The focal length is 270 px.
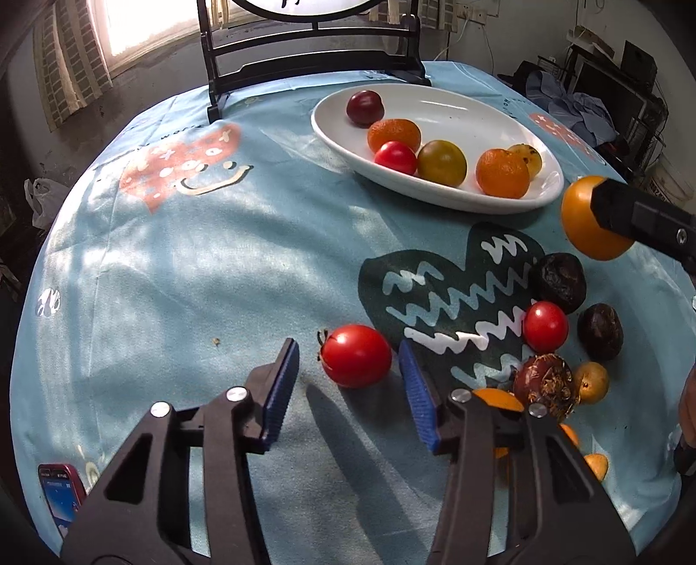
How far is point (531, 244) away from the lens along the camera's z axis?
168 millimetres

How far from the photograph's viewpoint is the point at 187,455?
0.201 ft

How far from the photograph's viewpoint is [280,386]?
8.6 cm

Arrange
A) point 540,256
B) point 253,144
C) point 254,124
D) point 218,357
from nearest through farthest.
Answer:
point 218,357 → point 540,256 → point 253,144 → point 254,124

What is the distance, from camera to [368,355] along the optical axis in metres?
0.110

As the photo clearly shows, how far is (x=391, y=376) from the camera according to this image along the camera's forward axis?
12.6 centimetres

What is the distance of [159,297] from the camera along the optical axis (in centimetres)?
14.4

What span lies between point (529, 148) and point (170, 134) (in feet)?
1.465

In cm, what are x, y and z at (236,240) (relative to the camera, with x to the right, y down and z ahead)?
(-7.6, -2.4, 17.0)

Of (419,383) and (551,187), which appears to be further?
(551,187)

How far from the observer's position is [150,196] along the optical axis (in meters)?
0.198

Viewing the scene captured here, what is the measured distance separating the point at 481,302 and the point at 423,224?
6.5 cm

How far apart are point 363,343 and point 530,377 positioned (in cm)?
8.8

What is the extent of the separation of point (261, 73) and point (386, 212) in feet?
1.157

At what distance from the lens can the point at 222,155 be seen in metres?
0.234

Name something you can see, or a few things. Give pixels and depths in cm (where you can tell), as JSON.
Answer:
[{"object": "dark stem stub", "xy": [322, 338]}, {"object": "light blue printed tablecloth", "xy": [183, 270], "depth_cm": 15.6}]

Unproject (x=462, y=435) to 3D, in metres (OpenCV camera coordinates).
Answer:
(0.031, 0.043, 0.058)

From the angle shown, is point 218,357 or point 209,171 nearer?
point 218,357
